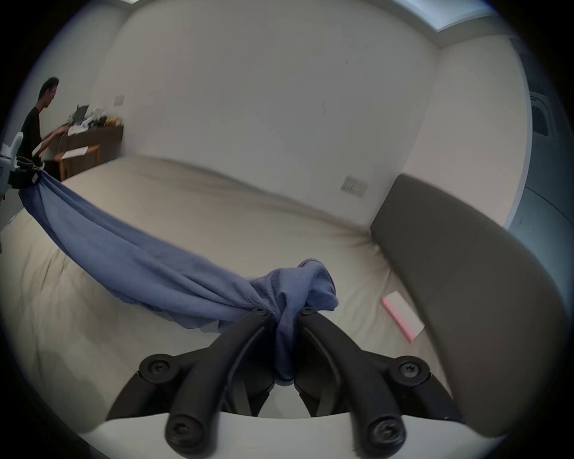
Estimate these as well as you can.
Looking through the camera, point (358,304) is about 0.506 m away.
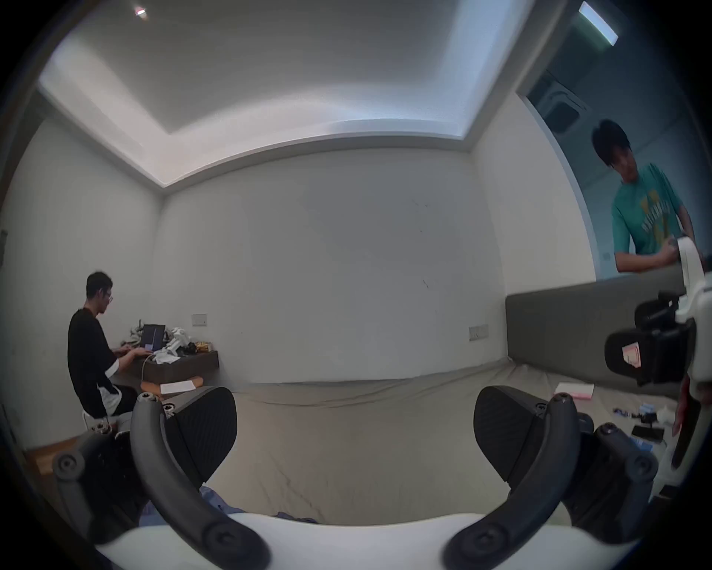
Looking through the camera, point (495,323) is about 1.376 m away.
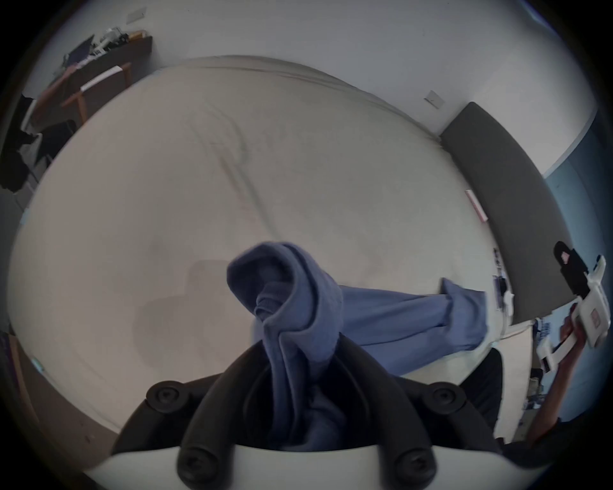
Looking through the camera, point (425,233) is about 0.384 m away.
